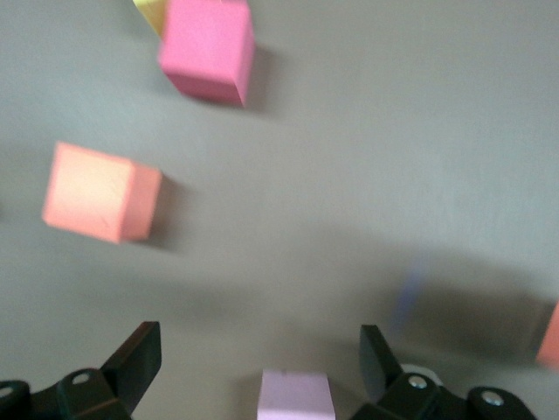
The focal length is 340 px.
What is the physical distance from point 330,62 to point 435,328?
26.4 centimetres

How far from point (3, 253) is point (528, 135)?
502 mm

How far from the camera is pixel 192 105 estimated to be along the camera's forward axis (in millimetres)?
311

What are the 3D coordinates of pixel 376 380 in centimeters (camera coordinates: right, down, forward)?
(3.5, 6.1, 12.4)

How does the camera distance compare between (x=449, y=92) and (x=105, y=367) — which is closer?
(x=105, y=367)

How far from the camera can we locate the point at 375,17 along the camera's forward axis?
1.009 feet

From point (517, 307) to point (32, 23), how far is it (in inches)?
20.50

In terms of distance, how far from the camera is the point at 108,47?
311 mm

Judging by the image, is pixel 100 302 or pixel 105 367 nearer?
pixel 105 367

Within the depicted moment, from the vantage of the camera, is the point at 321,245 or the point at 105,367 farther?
the point at 321,245

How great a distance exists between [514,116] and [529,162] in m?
0.044

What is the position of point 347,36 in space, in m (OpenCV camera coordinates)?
(0.059, -0.162, 0.308)

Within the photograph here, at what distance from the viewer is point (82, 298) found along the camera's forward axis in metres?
0.315

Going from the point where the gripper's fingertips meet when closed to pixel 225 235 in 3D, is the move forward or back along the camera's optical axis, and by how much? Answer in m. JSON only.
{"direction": "forward", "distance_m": 0.149}

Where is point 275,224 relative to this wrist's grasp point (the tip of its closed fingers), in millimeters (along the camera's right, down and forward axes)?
(4, -52, 148)

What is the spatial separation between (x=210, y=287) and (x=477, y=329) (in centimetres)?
25.2

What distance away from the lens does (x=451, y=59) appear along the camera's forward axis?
308mm

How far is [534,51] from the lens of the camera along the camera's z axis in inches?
12.11

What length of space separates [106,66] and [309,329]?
307mm

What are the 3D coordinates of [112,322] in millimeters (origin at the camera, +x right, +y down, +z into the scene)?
(-159, 102, 315)

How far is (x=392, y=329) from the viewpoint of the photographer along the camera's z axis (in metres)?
0.314

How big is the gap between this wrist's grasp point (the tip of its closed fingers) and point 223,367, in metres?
0.178

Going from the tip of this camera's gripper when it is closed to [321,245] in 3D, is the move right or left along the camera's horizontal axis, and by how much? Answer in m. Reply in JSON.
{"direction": "right", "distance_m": 0.047}

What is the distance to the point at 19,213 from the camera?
31.4 centimetres

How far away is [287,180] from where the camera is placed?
31.1cm
